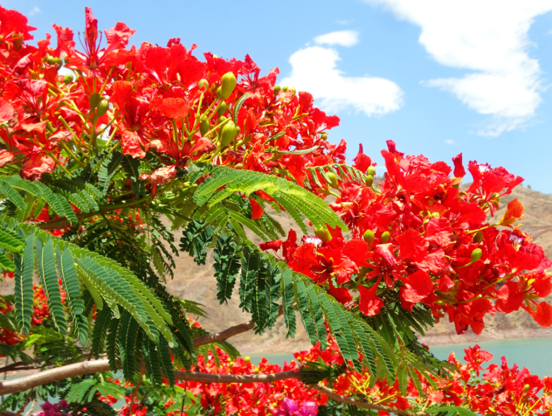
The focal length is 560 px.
which one is more distant the red petal near (370, 300) or the green leaflet near (25, 285)
Reply in plain English.
Of the red petal near (370, 300) and the green leaflet near (25, 285), the one farther from the camera is the red petal.
How much jaw opening does the red petal near (370, 300) require? No need to be exact. Reply in plain English.
The physical width of the red petal near (370, 300) comes out to 1in.
The green leaflet near (25, 285) — real length? No need to be exact. Reply in plain English.
Tip to tip, the green leaflet near (25, 285) measures about 3in.
